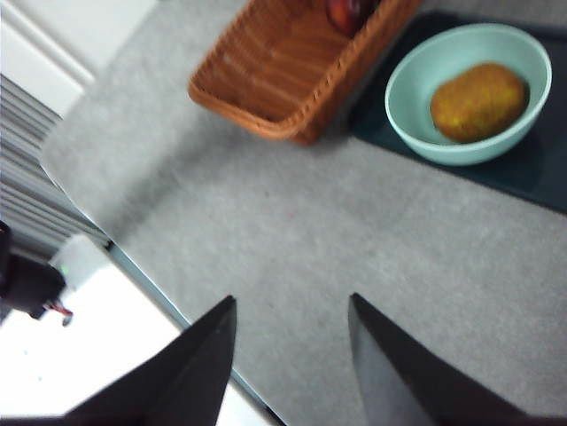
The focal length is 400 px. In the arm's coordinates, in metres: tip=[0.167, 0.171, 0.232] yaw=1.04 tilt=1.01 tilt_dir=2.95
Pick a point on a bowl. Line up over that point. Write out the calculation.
Bowl: at (462, 48)
Spot straight below the gripper: (430, 396)
Gap right in the image ≈ 0.082 m
Gap up in the image ≈ 0.265 m
Image right, in the arm's axes = (cos(yaw), sin(yaw)) = (cos(1.04), sin(1.04)) = (0.506, 0.862)
Image up, in the arm's axes = (-sin(yaw), cos(yaw)) = (-0.862, 0.506)
Move = gap right · image right + gap up · image up = 0.082 · (0.506, 0.862) + 0.265 · (-0.862, 0.506) = (-0.187, 0.205) m
Goal = tip + move = (0.167, 0.171) + (-0.187, 0.205) = (-0.020, 0.376) m
Length of the move = √((-0.187)² + 0.205²) = 0.277 m
Lined up before moving (within 0.02 m)? 0.277 ≥ 0.02, so no
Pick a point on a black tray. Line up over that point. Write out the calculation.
Black tray: at (530, 172)
Spot straight below the gripper: (430, 396)
Gap right in the image ≈ 0.105 m
Gap up in the image ≈ 0.157 m
Image right, in the arm's axes = (cos(yaw), sin(yaw)) = (cos(1.04), sin(1.04)) = (0.506, 0.862)
Image up, in the arm's axes = (-sin(yaw), cos(yaw)) = (-0.862, 0.506)
Move = gap right · image right + gap up · image up = 0.105 · (0.506, 0.862) + 0.157 · (-0.862, 0.506) = (-0.082, 0.170) m
Goal = tip + move = (0.167, 0.171) + (-0.082, 0.170) = (0.085, 0.341) m
Length of the move = √((-0.082)² + 0.170²) = 0.189 m
Lined up before moving (within 0.02 m)? 0.189 ≥ 0.02, so no
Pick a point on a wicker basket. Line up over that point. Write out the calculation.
Wicker basket: at (278, 74)
Spot straight below the gripper: (430, 396)
Gap right in the image ≈ -0.116 m
Gap up in the image ≈ 0.367 m
Image right, in the arm's axes = (cos(yaw), sin(yaw)) = (cos(1.04), sin(1.04)) = (0.506, 0.862)
Image up, in the arm's axes = (-sin(yaw), cos(yaw)) = (-0.862, 0.506)
Move = gap right · image right + gap up · image up = -0.116 · (0.506, 0.862) + 0.367 · (-0.862, 0.506) = (-0.375, 0.086) m
Goal = tip + move = (0.167, 0.171) + (-0.375, 0.086) = (-0.208, 0.257) m
Length of the move = √((-0.375)² + 0.086²) = 0.385 m
Lined up before moving (within 0.02 m)? 0.385 ≥ 0.02, so no
